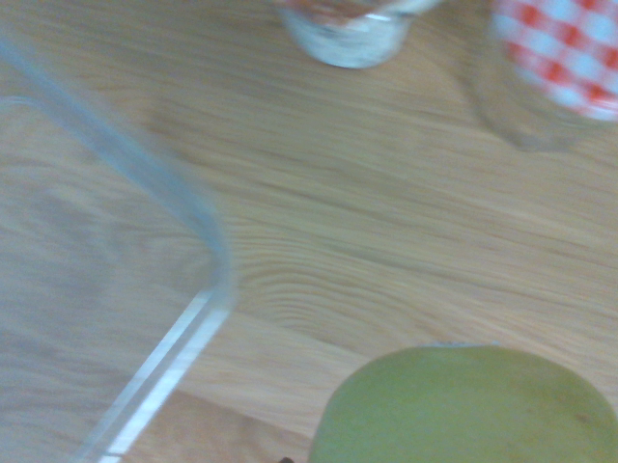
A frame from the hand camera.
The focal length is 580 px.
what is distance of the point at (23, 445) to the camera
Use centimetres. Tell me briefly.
The point at (23, 445) sits 32.3 cm from the camera.
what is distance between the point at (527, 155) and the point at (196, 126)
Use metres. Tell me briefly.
The straight-line distance between the point at (527, 155) and the point at (196, 126) is 0.181 m.
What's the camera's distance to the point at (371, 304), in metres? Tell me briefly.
From the lens, the point at (371, 304) is about 0.314 m away.
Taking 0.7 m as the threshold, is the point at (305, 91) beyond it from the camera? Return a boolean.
false
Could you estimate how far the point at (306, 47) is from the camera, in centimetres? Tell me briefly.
The point at (306, 47) lies at roughly 32.0 cm from the camera.
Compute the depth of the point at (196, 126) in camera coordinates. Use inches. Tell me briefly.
The point at (196, 126) sits 13.0 in from the camera.
